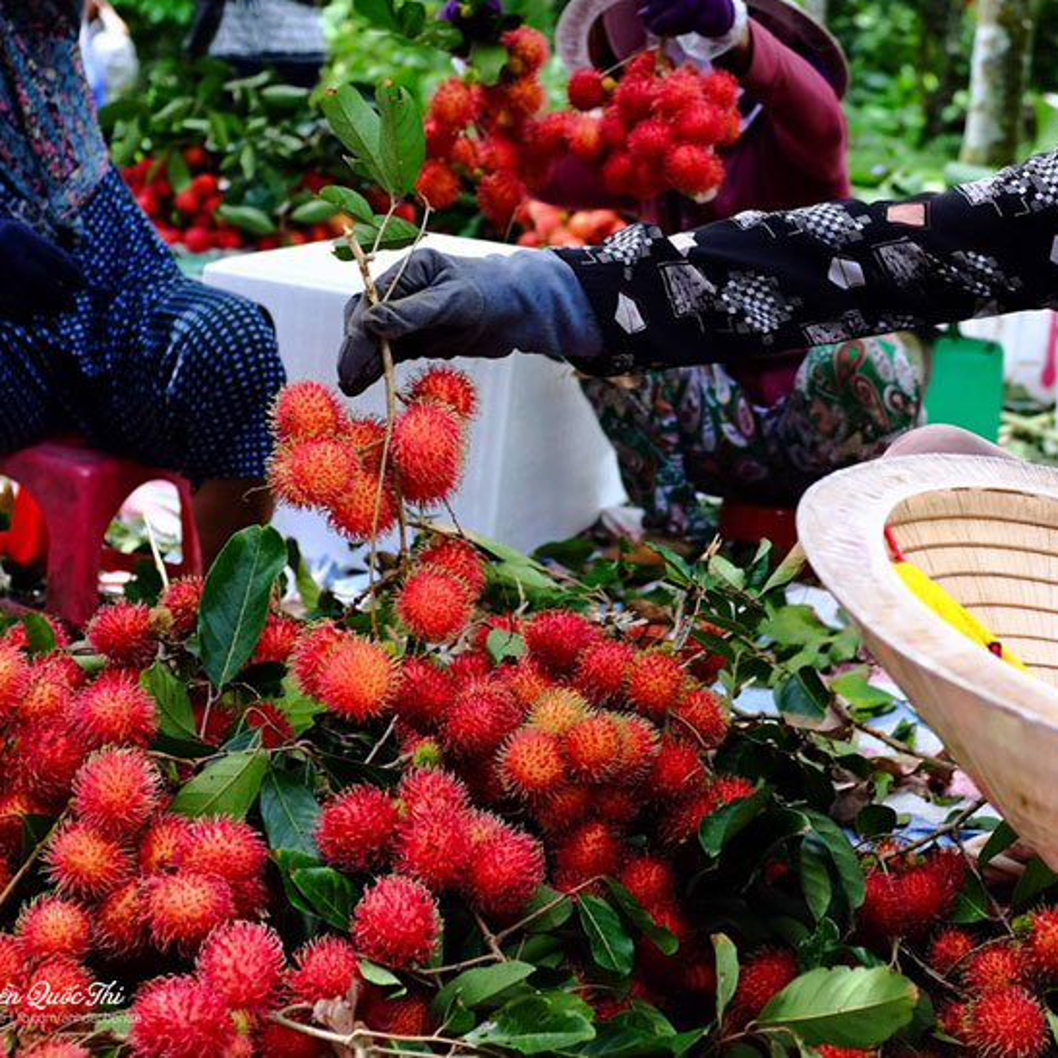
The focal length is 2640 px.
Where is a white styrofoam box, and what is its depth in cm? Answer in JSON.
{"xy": [509, 428], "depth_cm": 355.9}
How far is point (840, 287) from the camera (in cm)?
276.1
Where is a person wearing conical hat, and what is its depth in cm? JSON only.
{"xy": [763, 173], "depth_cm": 344.8}
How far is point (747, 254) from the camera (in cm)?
273.1
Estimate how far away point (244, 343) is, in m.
3.157
